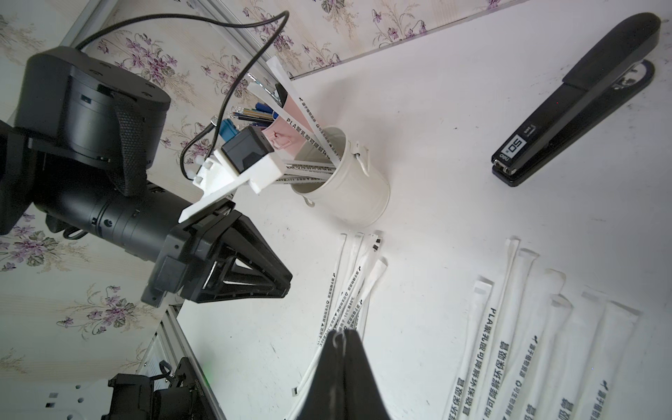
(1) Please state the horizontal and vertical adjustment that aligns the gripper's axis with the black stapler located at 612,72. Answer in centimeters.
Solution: right: 22.7 centimeters; up: 9.5 centimeters
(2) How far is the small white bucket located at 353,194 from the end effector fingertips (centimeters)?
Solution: roughly 21.2 centimeters
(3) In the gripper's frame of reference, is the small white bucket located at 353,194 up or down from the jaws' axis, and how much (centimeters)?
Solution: down: 3.0 centimeters
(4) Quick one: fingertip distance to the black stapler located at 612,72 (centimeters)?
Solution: roughly 29.4 centimeters
